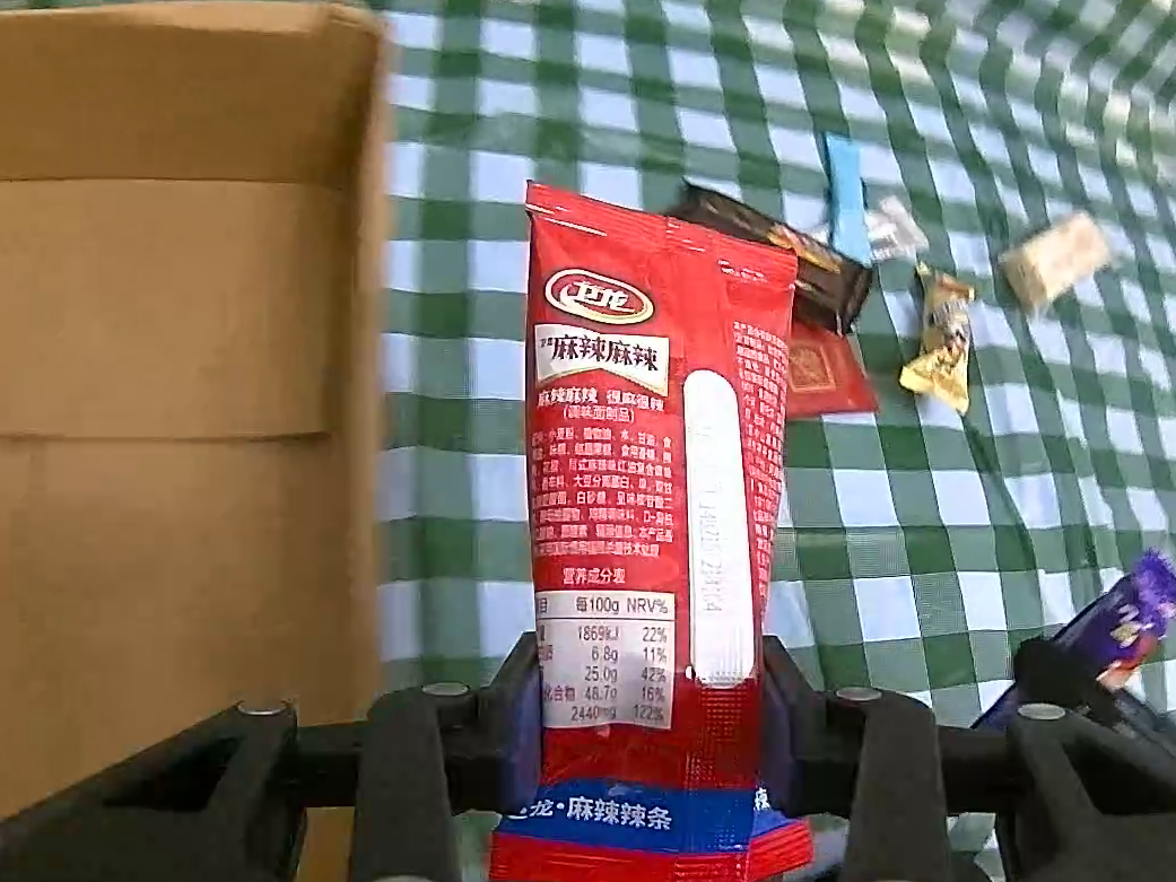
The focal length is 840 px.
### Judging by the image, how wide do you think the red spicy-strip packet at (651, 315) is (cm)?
My estimate is 4.5 cm.

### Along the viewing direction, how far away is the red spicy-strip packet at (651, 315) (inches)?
The red spicy-strip packet at (651, 315) sits about 6.0 in away.

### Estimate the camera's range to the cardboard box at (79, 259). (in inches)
About 12.0 in.

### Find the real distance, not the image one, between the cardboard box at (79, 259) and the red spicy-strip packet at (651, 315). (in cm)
That's roughly 30.4 cm.

